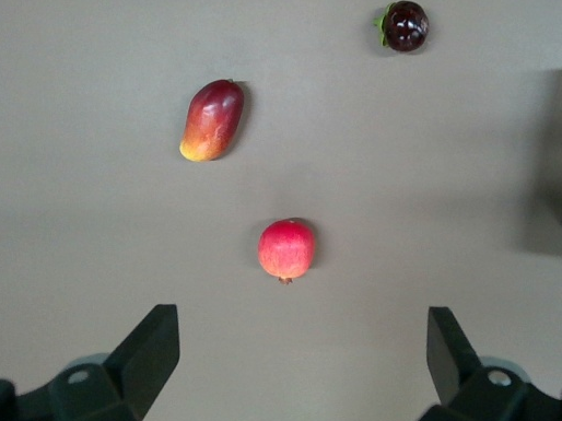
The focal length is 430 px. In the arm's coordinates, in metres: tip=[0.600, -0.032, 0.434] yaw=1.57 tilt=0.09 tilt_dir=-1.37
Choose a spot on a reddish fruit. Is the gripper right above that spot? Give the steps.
Reddish fruit: pixel (218, 103)
Going straight down, the gripper lands at: (351, 179)
Error right in the picture ~ -0.167 m
Error up in the picture ~ 0.108 m
Picture right, in the arm's axes = (cos(yaw), sin(yaw)) = (cos(1.57), sin(1.57)) = (0.001, 1.000)
Picture up, in the arm's axes = (-sin(yaw), cos(yaw)) = (-1.000, 0.001)
Move = error right * picture right + error up * picture up = -0.167 * (0.001, 1.000) + 0.108 * (-1.000, 0.001) = (-0.108, -0.167) m
Target = tip + move = (0.600, -0.032) + (-0.108, -0.167) = (0.492, -0.199) m
Distance to move = sqrt((-0.108)**2 + (-0.167)**2) = 0.199 m
Lined up (within 0.02 m)? 0.199 >= 0.02, so no
